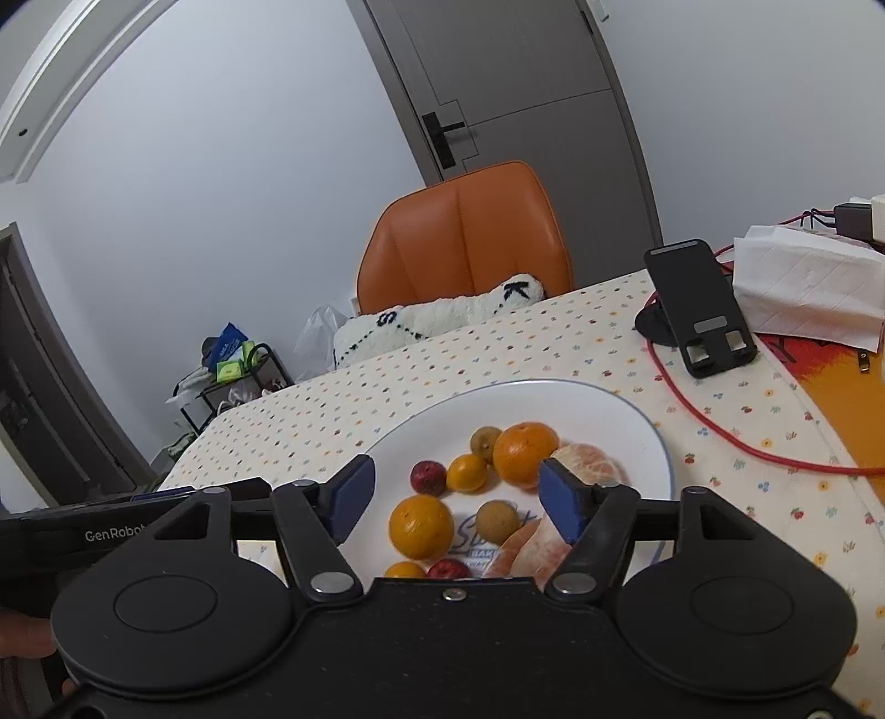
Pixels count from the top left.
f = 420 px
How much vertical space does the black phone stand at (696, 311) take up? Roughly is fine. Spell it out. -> seven centimetres
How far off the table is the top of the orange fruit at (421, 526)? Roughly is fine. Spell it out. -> four centimetres
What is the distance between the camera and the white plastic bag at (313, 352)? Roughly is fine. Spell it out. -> one hundred sixty-three centimetres
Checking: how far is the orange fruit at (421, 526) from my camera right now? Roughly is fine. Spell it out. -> twenty-one centimetres
